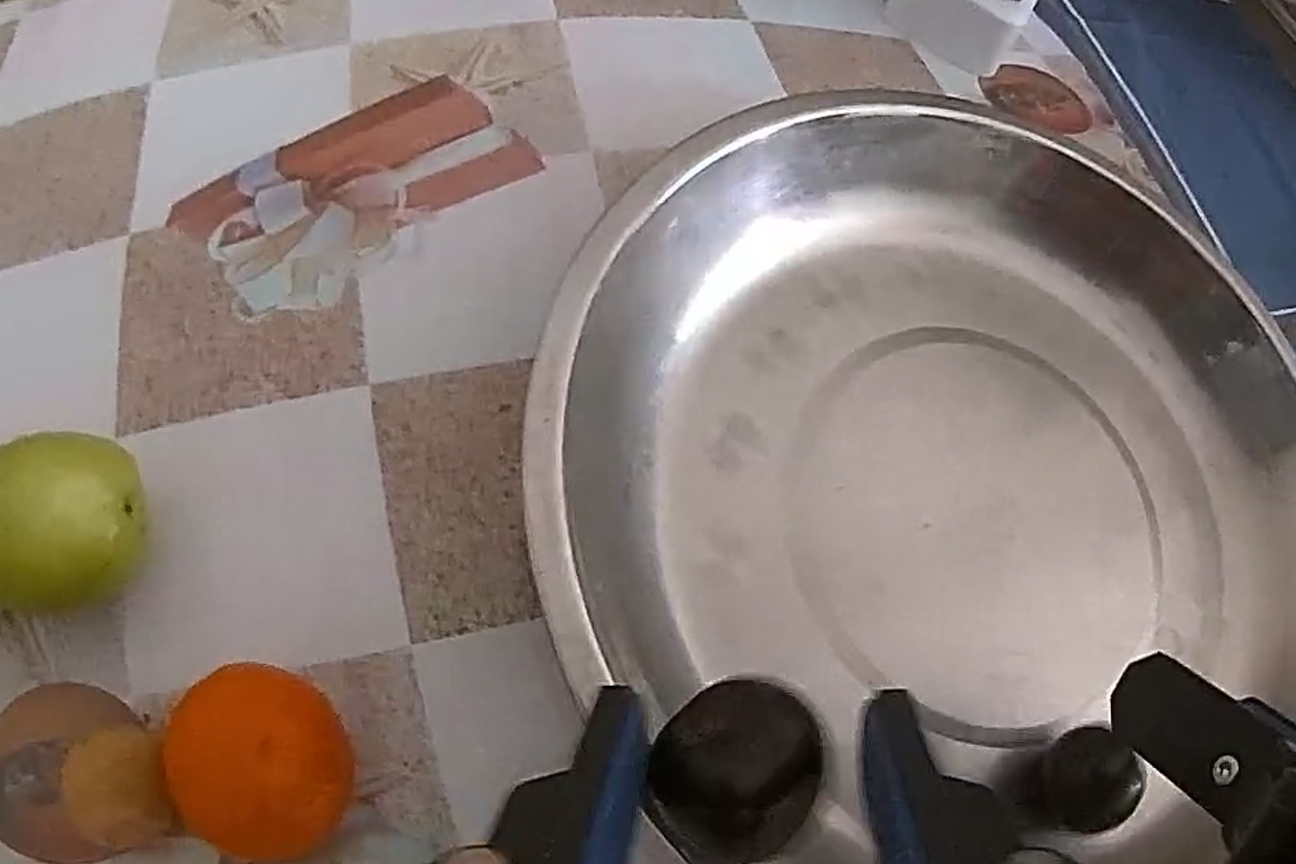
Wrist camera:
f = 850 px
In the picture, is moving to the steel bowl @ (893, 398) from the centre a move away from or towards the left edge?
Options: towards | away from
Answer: away from
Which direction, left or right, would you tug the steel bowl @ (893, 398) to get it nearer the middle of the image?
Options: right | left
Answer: left
